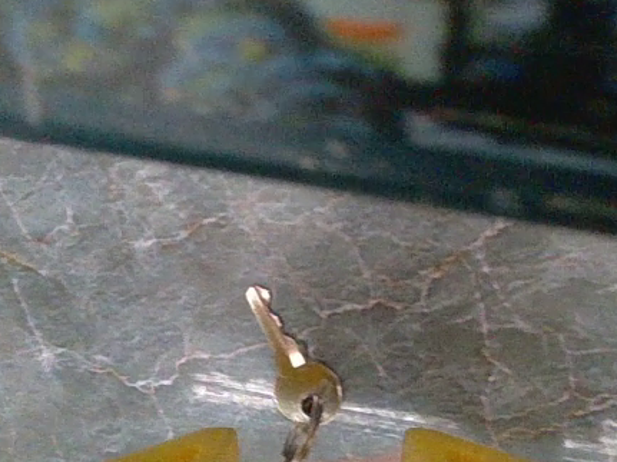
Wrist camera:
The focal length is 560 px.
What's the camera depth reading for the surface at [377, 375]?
Roughly 10.7 centimetres

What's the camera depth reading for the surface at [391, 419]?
Roughly 10.8 centimetres

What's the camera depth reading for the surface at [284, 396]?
Roughly 11.3 centimetres

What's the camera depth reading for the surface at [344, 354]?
Roughly 10.8 centimetres

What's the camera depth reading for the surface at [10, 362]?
Roughly 13.2 centimetres

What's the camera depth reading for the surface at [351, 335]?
Roughly 10.6 centimetres

